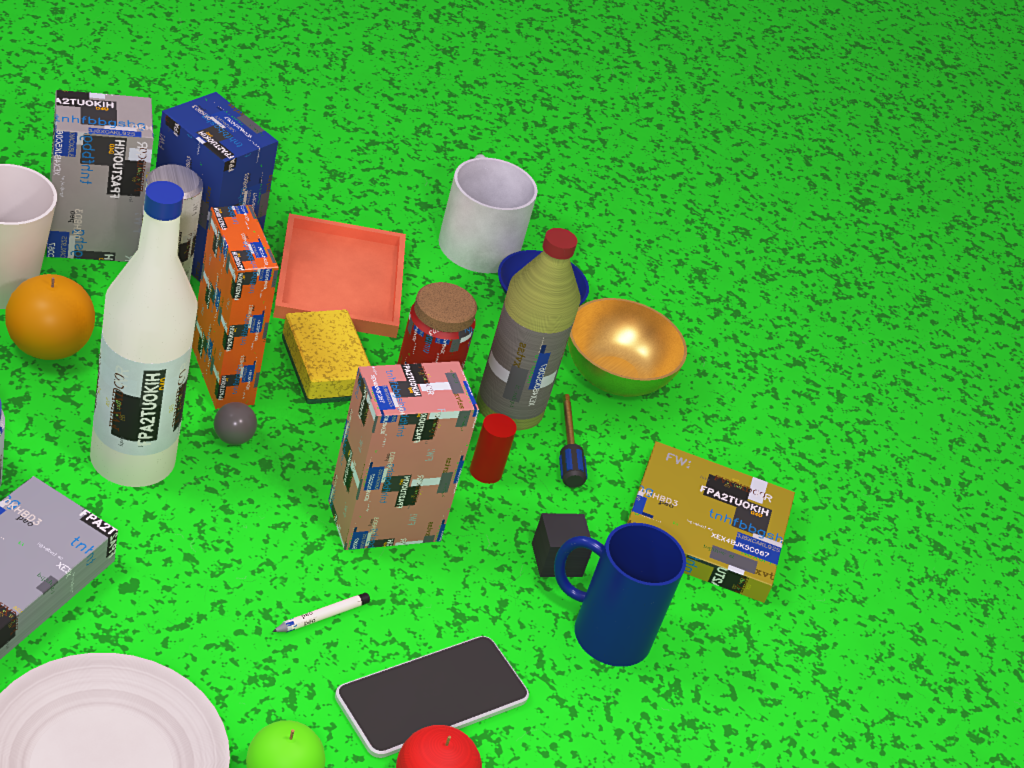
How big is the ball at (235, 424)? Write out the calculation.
Real span ≈ 3.8 cm
Endpoints: (235, 402), (235, 444)
Span in the image = 444 - 402 = 42 px
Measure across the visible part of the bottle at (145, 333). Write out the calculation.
Real span ≈ 7.5 cm
Endpoints: (102, 329), (192, 338)
Span in the image = √((192 - 102)² + (338 - 329)²) = 90 px
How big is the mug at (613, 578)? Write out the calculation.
Real span ≈ 12.2 cm
Endpoints: (583, 649), (637, 523)
Span in the image = √((637 - 583)² + (649 - 523)²) = 137 px
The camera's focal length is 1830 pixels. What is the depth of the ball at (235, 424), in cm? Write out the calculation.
Depth = focal length × real span / span in the image = 1830 × 3.8 / 42 = 165.6 cm
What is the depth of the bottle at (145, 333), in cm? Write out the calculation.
Depth = focal length × real span / span in the image = 1830 × 7.5 / 90 = 152.5 cm
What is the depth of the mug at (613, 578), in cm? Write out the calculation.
Depth = focal length × real span / span in the image = 1830 × 12.2 / 137 = 163.0 cm
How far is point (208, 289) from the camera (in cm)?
169.9
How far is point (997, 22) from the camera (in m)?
2.653
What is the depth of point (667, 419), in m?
1.852
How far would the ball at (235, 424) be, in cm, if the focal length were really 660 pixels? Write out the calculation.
Depth = focal length × real span / span in the image = 660 × 3.8 / 42 = 59.7 cm
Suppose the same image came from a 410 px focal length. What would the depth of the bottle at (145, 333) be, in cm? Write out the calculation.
Depth = focal length × real span / span in the image = 410 × 7.5 / 90 = 34.2 cm
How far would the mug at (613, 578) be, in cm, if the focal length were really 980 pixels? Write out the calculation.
Depth = focal length × real span / span in the image = 980 × 12.2 / 137 = 87.3 cm
